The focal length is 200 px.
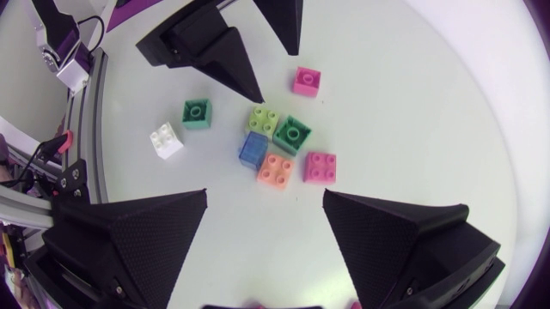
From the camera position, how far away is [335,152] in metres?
0.224

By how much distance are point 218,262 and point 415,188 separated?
0.868ft

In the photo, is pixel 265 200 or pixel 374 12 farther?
pixel 374 12

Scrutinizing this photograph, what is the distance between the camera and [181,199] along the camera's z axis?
8.2cm

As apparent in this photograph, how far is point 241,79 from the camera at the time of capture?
124 millimetres

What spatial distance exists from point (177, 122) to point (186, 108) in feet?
0.093

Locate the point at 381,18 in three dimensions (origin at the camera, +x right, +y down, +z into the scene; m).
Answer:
(0.273, -0.301, 0.336)

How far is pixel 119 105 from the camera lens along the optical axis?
25.3cm

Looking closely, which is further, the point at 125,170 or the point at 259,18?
the point at 259,18

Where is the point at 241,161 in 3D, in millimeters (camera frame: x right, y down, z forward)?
(-27, 18, 200)

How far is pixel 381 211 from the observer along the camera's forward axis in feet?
0.197

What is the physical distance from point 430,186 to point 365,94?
169mm

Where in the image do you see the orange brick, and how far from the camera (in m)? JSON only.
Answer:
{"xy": [273, 170], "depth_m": 0.198}

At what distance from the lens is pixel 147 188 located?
20.8cm

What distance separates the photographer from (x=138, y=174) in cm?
21.4

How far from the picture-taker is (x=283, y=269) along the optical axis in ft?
0.590

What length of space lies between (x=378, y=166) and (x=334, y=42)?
21.8 cm

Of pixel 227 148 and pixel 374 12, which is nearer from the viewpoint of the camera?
pixel 227 148
